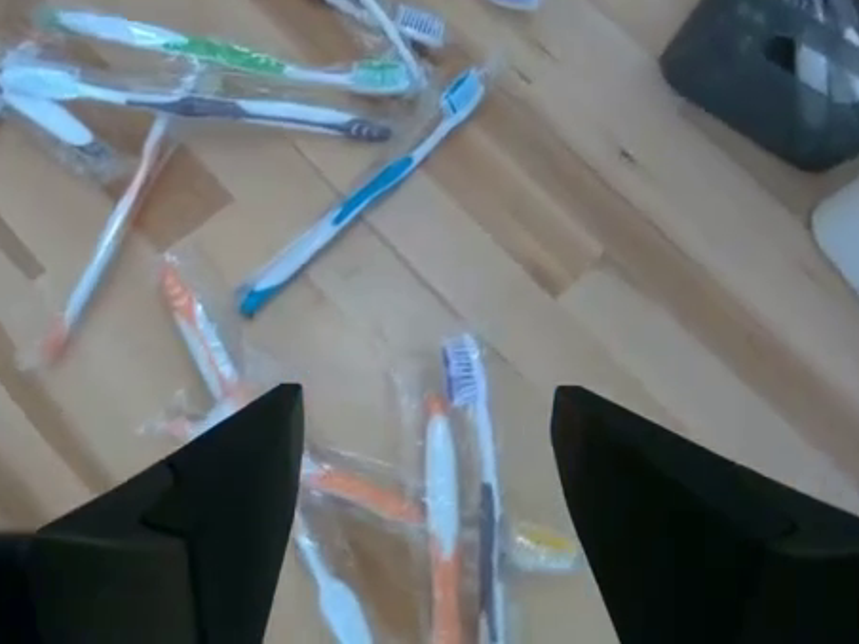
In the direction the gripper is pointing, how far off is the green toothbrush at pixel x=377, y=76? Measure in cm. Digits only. 25
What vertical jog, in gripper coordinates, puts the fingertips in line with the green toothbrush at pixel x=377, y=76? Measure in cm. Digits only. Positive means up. 5
